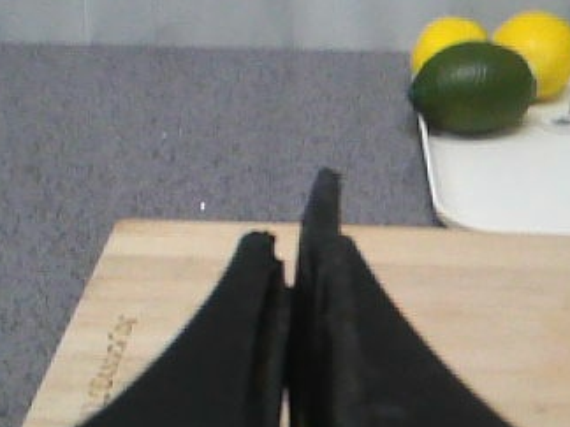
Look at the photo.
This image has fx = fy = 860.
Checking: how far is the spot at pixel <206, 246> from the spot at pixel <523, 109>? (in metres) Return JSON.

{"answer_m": 0.258}

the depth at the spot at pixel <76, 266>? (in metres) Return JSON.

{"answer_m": 0.482}

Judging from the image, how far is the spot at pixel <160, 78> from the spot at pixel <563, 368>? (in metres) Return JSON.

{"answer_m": 0.430}

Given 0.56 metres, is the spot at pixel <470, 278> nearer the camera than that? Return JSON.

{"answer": true}

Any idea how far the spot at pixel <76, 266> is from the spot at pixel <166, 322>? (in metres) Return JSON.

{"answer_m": 0.092}

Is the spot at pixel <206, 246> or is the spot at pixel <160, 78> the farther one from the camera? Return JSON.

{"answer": "spot at pixel <160, 78>"}

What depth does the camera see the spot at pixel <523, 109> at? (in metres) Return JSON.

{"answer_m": 0.592}

